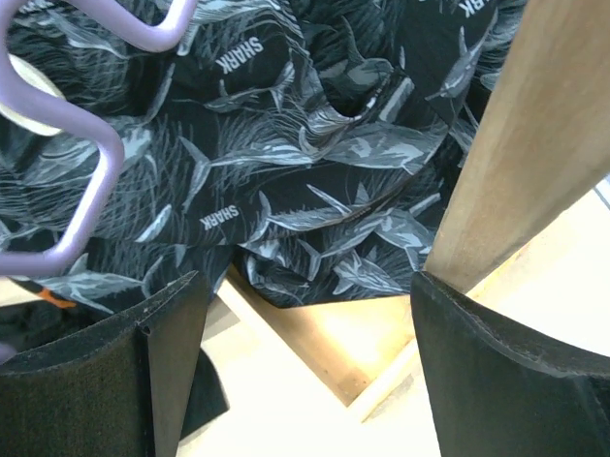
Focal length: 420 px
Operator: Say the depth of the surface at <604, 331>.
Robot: 36.1 cm
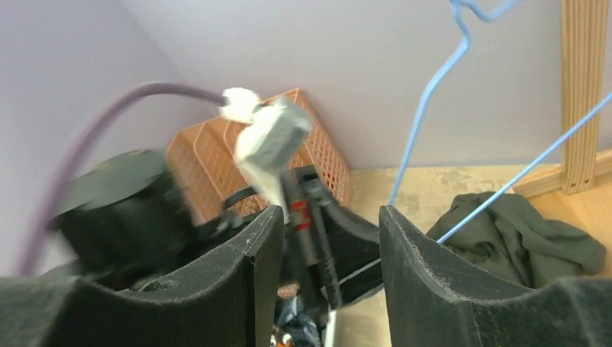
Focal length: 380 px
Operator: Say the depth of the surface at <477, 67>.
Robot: 59.8 cm
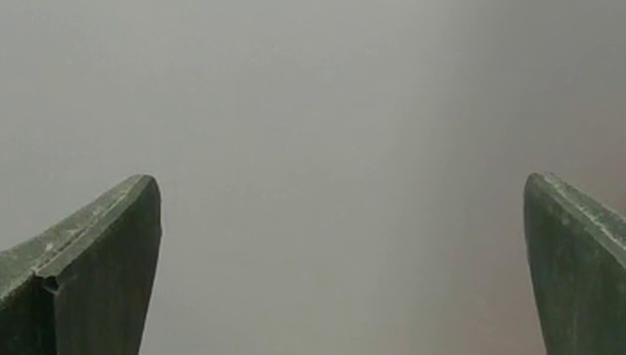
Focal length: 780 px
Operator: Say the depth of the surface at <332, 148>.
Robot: 76.4 cm
